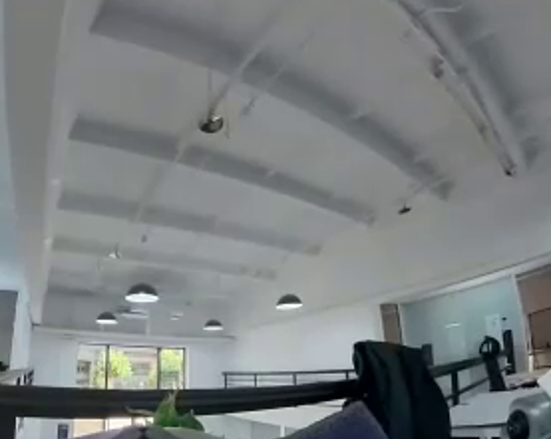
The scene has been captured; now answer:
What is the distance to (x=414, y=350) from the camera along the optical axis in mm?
1280

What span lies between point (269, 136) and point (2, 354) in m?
5.131

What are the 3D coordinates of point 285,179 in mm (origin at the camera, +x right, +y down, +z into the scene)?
(157, -602, 4883)

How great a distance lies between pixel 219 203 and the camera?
4.894m

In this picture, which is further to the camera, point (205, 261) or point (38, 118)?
point (205, 261)

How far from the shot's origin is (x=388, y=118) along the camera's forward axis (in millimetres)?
3894

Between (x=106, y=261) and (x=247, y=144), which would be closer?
(x=247, y=144)

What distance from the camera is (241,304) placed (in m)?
6.766

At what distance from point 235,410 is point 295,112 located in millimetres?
3369

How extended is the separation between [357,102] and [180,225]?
3.111 m

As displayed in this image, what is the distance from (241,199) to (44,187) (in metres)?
3.510

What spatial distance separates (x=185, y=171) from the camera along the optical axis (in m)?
4.063

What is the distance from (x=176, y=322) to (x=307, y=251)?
10.588 ft

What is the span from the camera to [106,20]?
205.0cm

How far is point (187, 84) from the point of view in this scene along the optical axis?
9.792ft

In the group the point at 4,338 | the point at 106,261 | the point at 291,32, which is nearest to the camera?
the point at 291,32

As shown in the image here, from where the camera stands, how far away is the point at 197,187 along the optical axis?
14.579ft

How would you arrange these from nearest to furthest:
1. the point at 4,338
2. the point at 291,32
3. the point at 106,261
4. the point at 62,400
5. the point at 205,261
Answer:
the point at 62,400 < the point at 291,32 < the point at 4,338 < the point at 106,261 < the point at 205,261

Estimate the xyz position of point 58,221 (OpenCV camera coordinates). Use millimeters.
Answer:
(-3492, -108, 4120)

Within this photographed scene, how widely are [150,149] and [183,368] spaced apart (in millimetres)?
4511

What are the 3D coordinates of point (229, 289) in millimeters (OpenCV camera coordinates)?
(-969, 1549, 6701)

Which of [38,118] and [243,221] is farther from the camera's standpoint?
[243,221]

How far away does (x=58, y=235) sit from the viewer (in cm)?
441.6
